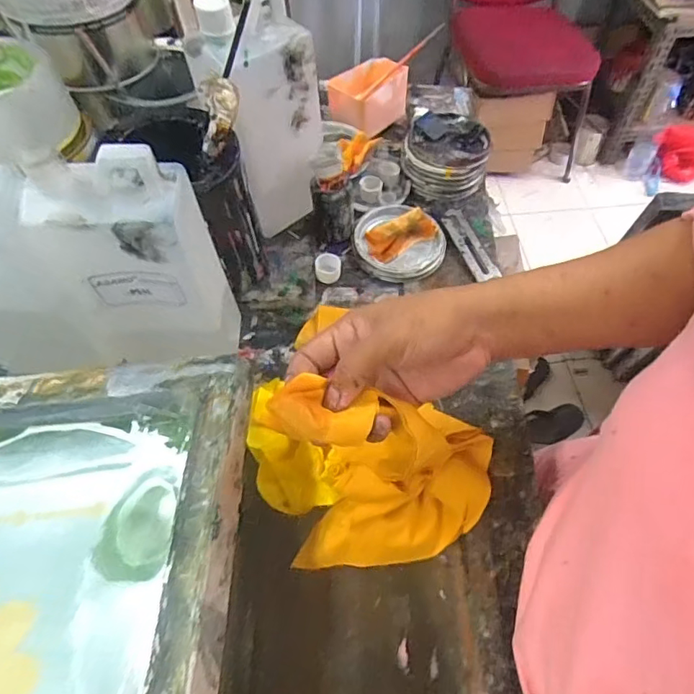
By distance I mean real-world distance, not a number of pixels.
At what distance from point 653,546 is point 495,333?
0.161m

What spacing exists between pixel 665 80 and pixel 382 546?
7.026 feet

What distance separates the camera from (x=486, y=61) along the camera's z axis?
143.0 cm

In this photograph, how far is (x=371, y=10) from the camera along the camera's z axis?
178.6 centimetres

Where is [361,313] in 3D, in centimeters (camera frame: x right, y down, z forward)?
(1.3, -2.2, 34.7)

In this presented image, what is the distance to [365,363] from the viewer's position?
31.7 centimetres

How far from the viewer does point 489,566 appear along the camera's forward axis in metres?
0.404

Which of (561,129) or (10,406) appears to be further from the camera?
(561,129)

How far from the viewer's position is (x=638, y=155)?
1858mm

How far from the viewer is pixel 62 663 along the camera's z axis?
0.351 m

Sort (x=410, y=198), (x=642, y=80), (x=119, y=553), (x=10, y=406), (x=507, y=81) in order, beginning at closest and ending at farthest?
(x=119, y=553) < (x=10, y=406) < (x=410, y=198) < (x=507, y=81) < (x=642, y=80)

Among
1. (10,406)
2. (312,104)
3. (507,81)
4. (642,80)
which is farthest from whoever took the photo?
(642,80)

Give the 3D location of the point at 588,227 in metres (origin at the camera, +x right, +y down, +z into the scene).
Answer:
(0.911, -0.446, 1.797)

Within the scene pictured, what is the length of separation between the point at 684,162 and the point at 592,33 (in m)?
0.621

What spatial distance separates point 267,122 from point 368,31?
1703 mm

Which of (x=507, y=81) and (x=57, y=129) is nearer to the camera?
(x=57, y=129)

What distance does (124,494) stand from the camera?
0.406 meters

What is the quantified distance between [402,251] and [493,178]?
1.406 metres

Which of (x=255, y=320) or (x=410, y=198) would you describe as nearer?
(x=255, y=320)

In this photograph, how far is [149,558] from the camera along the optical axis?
37.8 cm

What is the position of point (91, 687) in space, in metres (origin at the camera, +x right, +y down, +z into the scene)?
(-0.149, 0.206, 0.341)

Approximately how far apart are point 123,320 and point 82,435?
0.309 ft

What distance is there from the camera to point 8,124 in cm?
40.6
